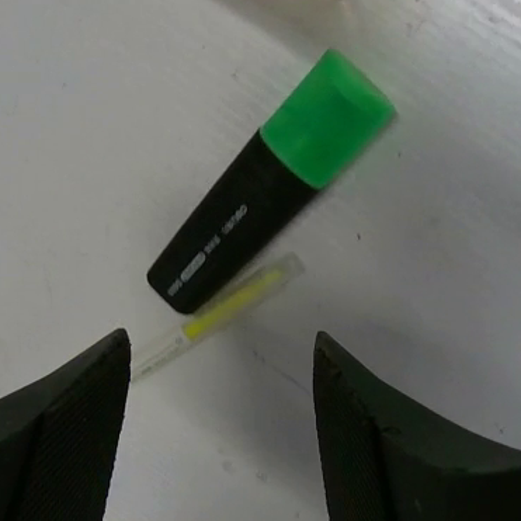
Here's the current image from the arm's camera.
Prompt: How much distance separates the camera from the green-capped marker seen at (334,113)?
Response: Roughly 158 mm

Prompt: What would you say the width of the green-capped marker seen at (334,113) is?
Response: Roughly 26 mm

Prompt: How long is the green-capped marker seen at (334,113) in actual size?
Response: Roughly 103 mm

